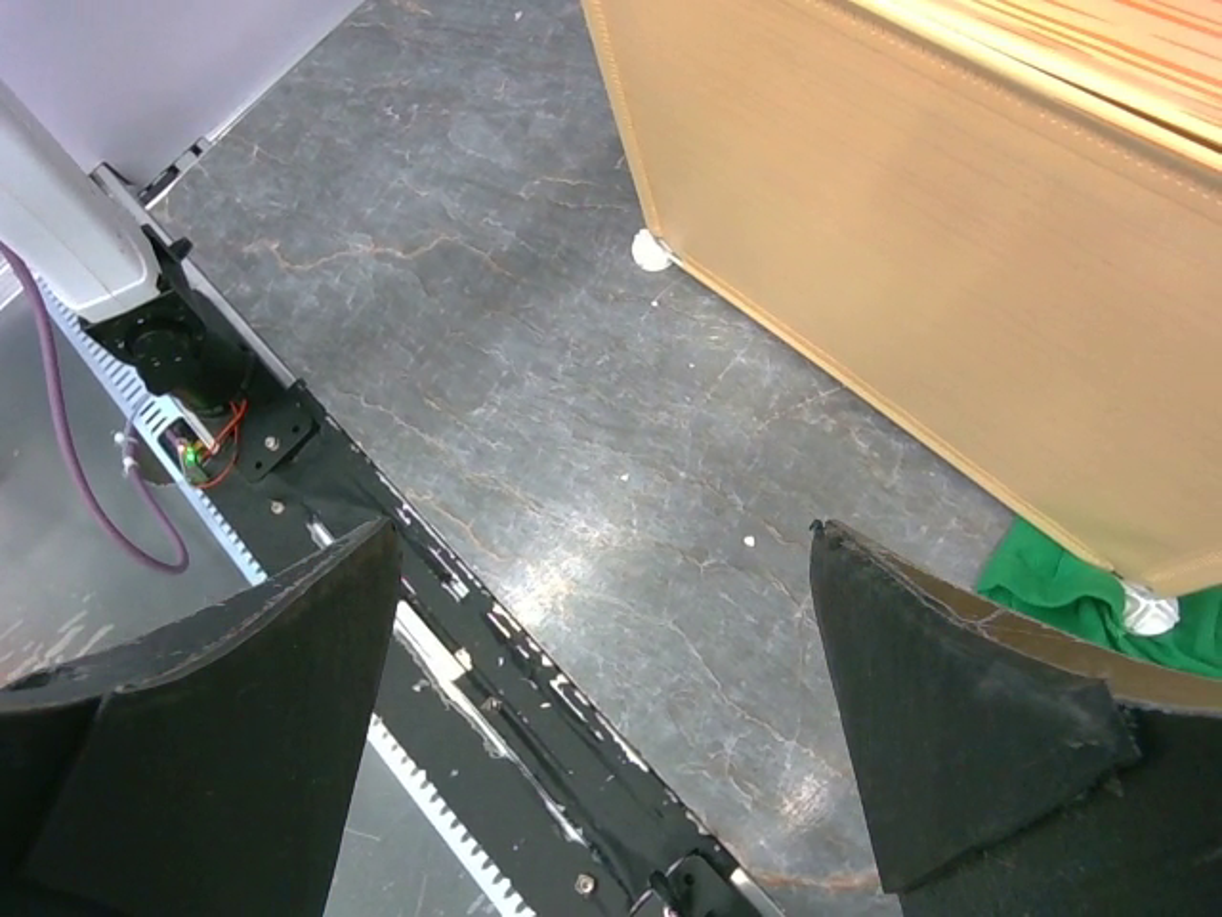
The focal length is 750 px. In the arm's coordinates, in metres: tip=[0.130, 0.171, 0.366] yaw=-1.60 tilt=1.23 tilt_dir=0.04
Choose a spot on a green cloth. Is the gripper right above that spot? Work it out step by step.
Green cloth: pixel (1041, 575)
Going straight down, the gripper lands at: (715, 666)
Error right in the image ≈ 0.201 m
Error up in the image ≈ 0.048 m
Image right, in the arm's axes = (cos(yaw), sin(yaw)) = (cos(-1.60), sin(-1.60)) = (-0.029, -1.000)
Image up, in the arm's axes = (-sin(yaw), cos(yaw)) = (1.000, -0.029)
Move = error right × image right + error up × image up = 0.201 × (-0.029, -1.000) + 0.048 × (1.000, -0.029) = (0.042, -0.202) m
Target = tip + move = (0.130, 0.171) + (0.042, -0.202) = (0.172, -0.031) m
Length of the move = √(0.042² + (-0.202)²) = 0.206 m
Lined up (within 0.02 m)? 0.206 ≥ 0.02, so no
